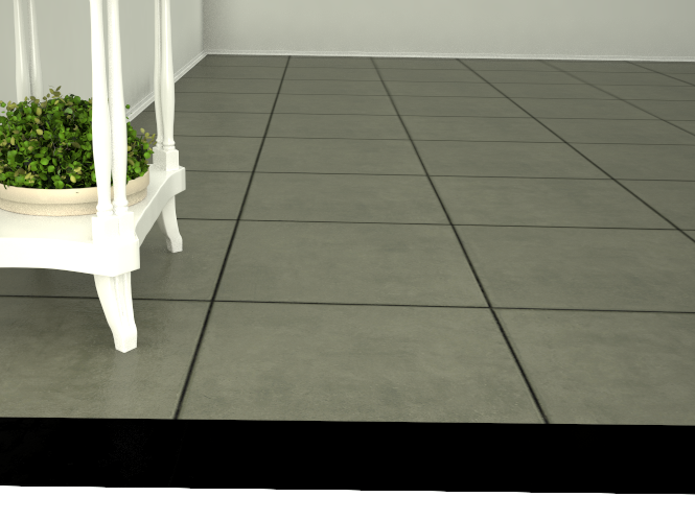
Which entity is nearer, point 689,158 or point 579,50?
point 689,158

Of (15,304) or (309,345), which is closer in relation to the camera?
(309,345)

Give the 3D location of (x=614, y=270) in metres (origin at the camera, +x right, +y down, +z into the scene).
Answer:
(0.62, 0.02, 2.22)

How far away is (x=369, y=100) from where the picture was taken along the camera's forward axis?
4644mm

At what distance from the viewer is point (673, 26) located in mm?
6667

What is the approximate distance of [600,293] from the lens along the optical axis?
6.79 feet

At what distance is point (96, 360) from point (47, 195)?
34cm

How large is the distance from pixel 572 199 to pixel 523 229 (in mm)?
392

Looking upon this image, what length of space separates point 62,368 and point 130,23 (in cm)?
273

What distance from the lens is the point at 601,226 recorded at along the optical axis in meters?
2.58

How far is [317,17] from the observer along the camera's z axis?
21.5 feet

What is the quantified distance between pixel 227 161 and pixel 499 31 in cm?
395

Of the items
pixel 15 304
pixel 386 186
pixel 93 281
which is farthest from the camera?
pixel 386 186

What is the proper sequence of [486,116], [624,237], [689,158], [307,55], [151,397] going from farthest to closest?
[307,55], [486,116], [689,158], [624,237], [151,397]

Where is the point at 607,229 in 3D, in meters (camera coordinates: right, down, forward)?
(0.70, -0.09, 2.55)

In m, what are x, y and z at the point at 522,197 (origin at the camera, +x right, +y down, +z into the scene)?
(0.53, -0.19, 2.85)

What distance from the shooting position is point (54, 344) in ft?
5.60

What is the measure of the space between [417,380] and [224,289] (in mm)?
568

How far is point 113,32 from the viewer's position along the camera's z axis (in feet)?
5.01

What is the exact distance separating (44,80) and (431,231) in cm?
128

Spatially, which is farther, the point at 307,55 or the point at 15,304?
the point at 307,55

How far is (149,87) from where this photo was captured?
14.8 ft

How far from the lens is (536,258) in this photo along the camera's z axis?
90.2 inches
